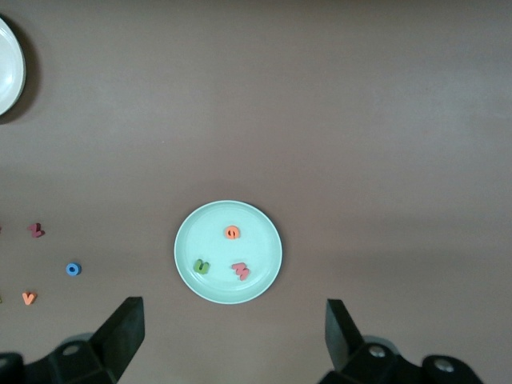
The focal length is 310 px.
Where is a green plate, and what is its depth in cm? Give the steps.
Pixel: (256, 240)
Endpoints: (190, 214), (266, 290)
Apparent size = √((266 - 190)² + (290 - 214)²) = 107 px
Real size ≈ 19.9 cm
Depth = focal length · real size / apparent size = 310 · 19.9 / 107 = 57.7 cm
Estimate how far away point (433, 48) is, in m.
0.527
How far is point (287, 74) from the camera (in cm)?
54.2
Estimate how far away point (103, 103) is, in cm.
56.1
